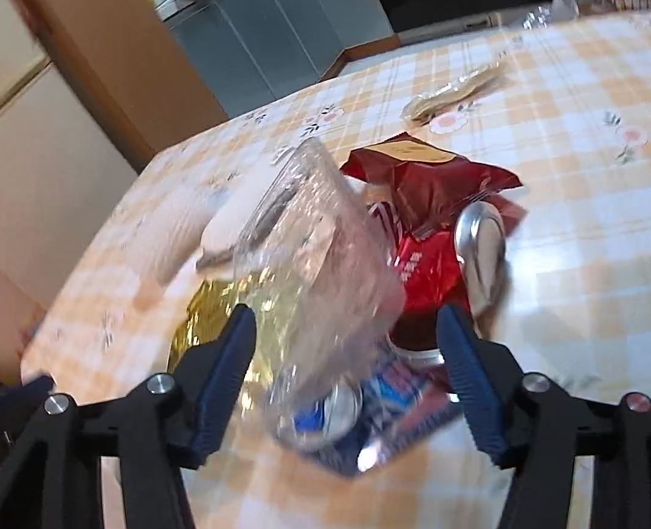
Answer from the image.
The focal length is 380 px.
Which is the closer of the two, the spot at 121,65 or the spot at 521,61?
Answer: the spot at 521,61
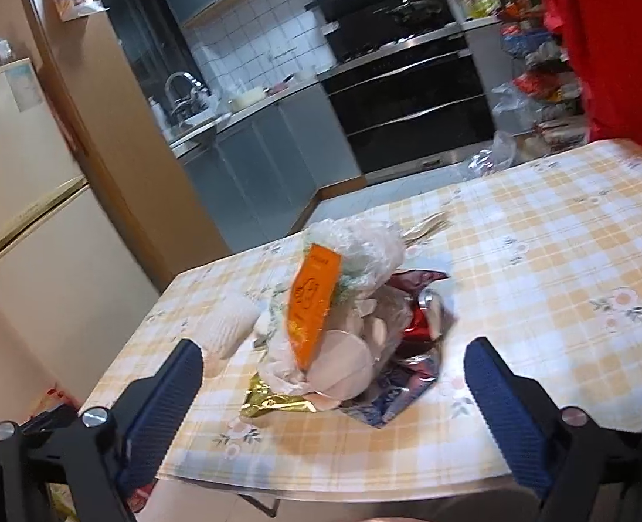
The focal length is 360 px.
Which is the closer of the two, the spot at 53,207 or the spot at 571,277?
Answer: the spot at 571,277
